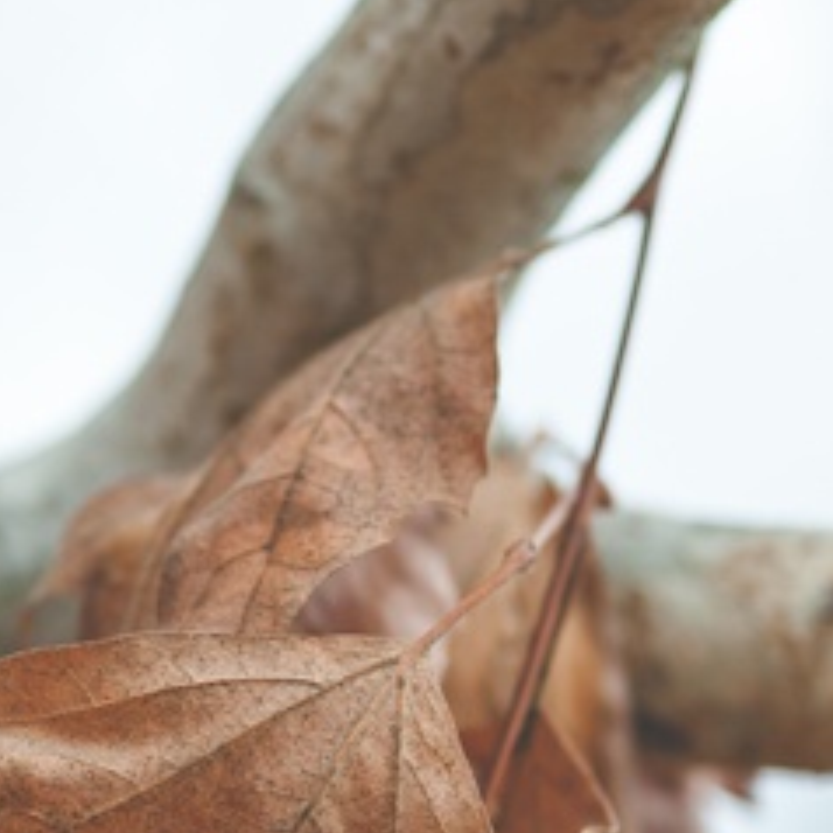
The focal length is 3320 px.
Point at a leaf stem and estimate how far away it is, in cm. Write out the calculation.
Location: (589, 470)
Edges: (498, 806), (694, 50)
Span in pixels = √((694 − 498)² + (806 − 50)²) = 781 px
Actual span ≈ 14.5 cm
Depth = focal length × actual span / span in pixels = 3320 × 14.5 / 781 = 61.6 cm
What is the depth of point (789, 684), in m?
0.72
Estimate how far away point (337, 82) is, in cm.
69.5
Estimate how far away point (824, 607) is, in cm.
71.4
